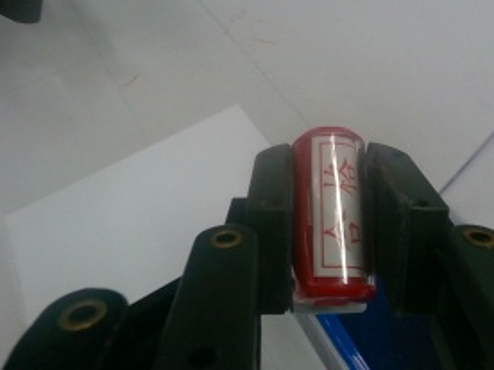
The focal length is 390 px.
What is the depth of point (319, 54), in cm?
28.9
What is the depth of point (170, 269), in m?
0.20
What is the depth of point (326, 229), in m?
0.09
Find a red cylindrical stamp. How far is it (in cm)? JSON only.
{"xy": [335, 285], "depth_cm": 8.2}
